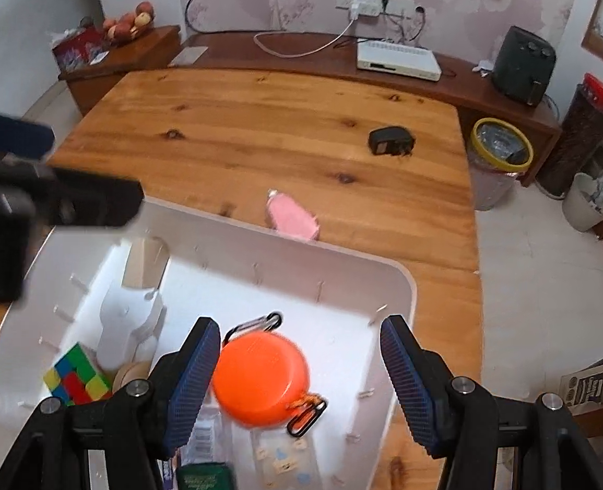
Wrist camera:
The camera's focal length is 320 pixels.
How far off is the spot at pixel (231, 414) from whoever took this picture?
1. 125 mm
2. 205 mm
2
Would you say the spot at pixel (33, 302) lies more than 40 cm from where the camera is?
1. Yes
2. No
2
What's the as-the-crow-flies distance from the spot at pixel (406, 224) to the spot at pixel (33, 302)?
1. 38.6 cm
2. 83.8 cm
1
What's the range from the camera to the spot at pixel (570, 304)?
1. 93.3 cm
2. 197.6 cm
1
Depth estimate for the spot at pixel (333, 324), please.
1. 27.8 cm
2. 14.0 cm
1
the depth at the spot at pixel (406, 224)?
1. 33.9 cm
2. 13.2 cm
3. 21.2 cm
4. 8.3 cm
1
